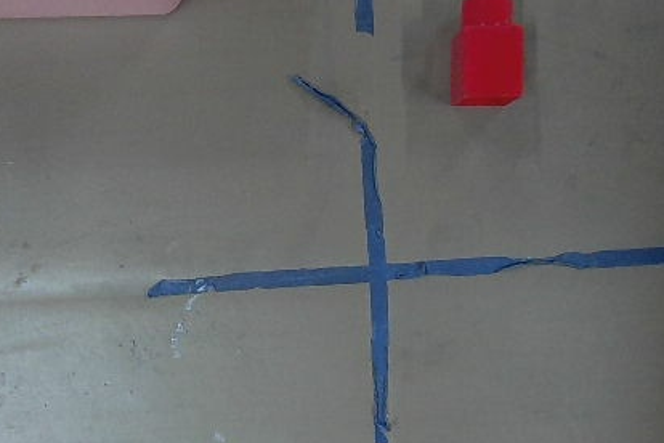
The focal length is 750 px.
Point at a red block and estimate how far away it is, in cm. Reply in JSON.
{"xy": [486, 69], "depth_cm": 38.6}
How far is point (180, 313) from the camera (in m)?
0.434
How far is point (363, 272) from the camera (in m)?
0.430
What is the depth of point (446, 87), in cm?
41.9
